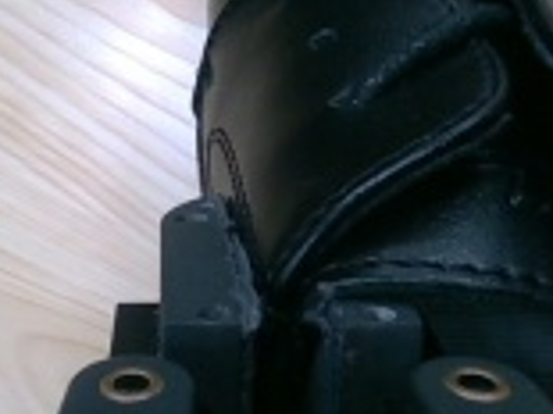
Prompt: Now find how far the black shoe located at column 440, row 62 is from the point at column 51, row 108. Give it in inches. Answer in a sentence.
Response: It's about 7.1 in.

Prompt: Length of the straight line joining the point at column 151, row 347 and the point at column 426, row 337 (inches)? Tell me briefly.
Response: 1.2 in

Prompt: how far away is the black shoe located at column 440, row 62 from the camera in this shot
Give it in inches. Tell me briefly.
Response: Approximately 3.9 in.

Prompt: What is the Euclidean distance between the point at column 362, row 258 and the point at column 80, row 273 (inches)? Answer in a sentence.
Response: My estimate is 6.2 in.

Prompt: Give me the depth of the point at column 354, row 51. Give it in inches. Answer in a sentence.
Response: Its depth is about 4.2 in.

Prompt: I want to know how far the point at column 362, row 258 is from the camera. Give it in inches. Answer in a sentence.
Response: Its depth is about 3.4 in.

